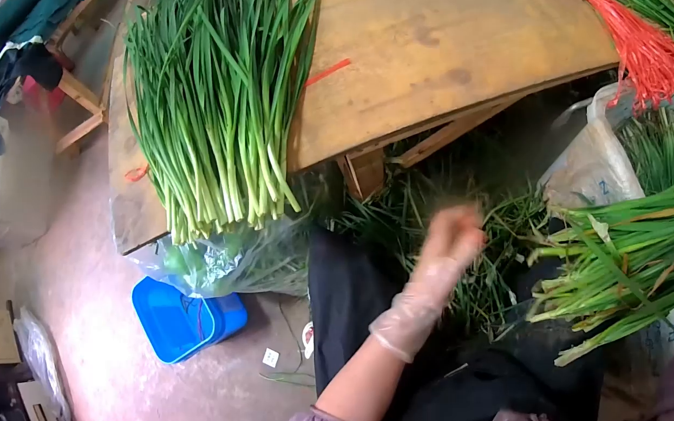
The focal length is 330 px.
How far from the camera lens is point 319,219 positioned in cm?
68.1

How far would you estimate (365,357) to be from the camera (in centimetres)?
32.0

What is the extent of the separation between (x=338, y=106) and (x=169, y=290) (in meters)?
0.860

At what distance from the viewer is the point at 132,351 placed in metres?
0.945

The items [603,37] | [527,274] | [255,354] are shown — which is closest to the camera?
[603,37]

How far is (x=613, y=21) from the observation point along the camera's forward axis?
0.325 m

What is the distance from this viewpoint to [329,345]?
454 millimetres

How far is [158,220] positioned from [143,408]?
1000 mm

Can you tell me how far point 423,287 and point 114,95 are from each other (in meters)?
0.535

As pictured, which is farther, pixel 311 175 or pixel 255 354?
pixel 255 354

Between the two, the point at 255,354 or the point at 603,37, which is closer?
the point at 603,37

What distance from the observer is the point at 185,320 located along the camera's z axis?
90.1cm

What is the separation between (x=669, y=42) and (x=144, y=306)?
4.304ft

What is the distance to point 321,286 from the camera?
505 mm

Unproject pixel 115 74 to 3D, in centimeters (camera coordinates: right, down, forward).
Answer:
(-39.2, -22.4, 44.5)

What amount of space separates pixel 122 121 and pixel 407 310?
46.2 cm

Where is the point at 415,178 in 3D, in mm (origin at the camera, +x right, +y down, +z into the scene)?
(157, -65, 655)

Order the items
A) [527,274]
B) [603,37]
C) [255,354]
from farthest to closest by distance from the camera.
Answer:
[255,354] > [527,274] > [603,37]

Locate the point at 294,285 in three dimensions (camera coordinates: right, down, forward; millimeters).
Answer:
(-97, 166, 725)

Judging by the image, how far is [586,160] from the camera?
40.4 cm

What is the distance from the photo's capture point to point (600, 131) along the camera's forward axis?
13.73 inches

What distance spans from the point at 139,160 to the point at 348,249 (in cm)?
34.6
